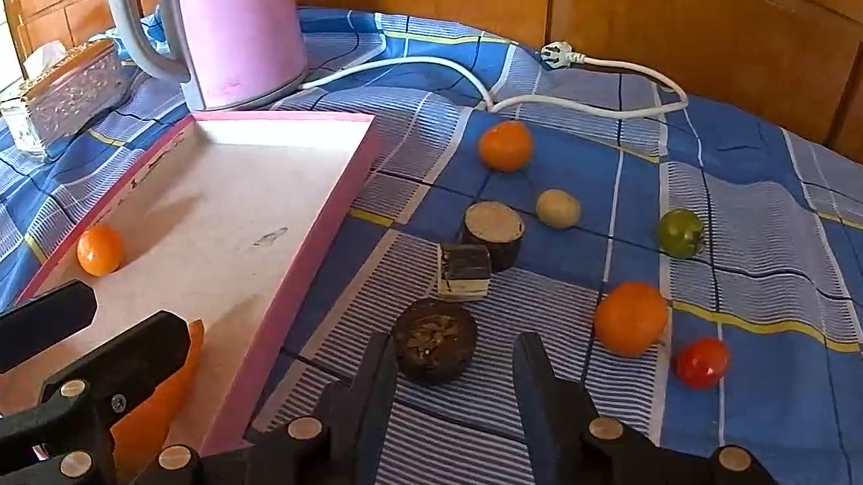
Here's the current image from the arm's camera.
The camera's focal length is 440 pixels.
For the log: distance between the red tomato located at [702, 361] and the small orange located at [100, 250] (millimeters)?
Best guess: 360 millimeters.
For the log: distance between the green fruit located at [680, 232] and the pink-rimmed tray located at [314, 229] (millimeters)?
Best guess: 222 millimeters.
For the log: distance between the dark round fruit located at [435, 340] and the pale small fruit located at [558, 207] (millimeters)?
Best guess: 130 millimeters.
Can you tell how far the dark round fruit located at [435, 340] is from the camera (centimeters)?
It's about 19.4 centimeters away.
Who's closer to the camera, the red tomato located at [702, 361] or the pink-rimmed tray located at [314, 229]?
The red tomato is closest.
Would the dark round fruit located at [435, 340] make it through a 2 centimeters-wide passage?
no
